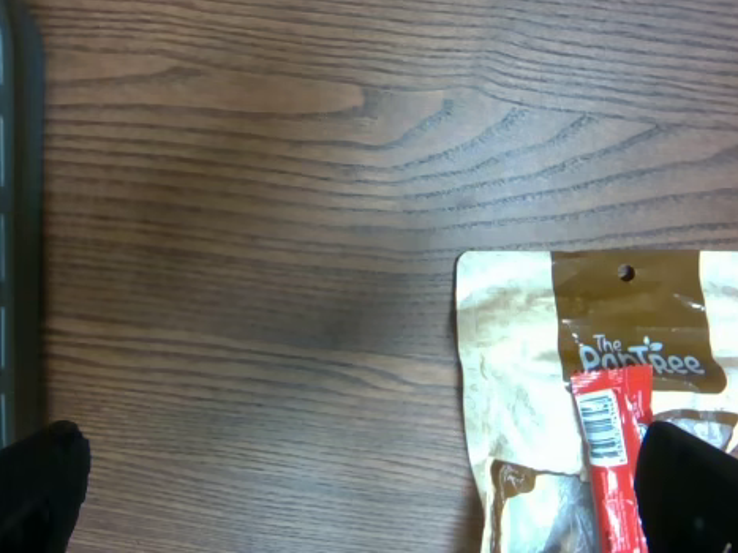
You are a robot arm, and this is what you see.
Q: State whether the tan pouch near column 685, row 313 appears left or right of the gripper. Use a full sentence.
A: Horizontally, the tan pouch near column 685, row 313 is offset from the gripper to the right.
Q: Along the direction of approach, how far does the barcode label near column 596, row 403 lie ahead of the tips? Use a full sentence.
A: In the pointing direction, the distance still to close between the jaws and the barcode label near column 596, row 403 is 10.2 cm.
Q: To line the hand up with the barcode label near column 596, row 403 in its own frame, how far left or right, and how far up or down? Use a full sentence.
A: To center the barcode label near column 596, row 403 on the tool axis, the gripper moves 10.6 cm to the right and 7.7 cm down.
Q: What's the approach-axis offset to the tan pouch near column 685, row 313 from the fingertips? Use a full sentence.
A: For the fingertips to be even with the tan pouch near column 685, row 313, the arm must advance 13.3 cm.
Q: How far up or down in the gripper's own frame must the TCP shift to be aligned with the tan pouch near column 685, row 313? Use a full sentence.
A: For the arm to point straight at the tan pouch near column 685, row 313, its up/down shift in the gripper's frame is 5.0 cm down.
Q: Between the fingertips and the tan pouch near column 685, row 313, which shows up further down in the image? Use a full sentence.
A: The fingertips are further down in the image.
